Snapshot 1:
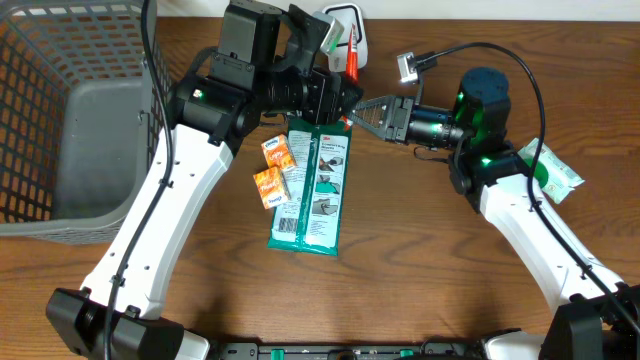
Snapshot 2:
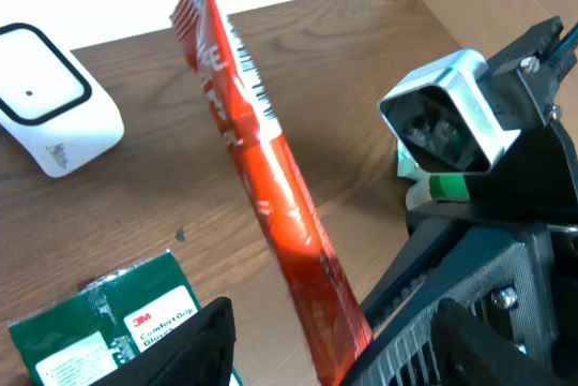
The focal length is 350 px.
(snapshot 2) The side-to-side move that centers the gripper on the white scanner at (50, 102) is 26.3 cm to the left.
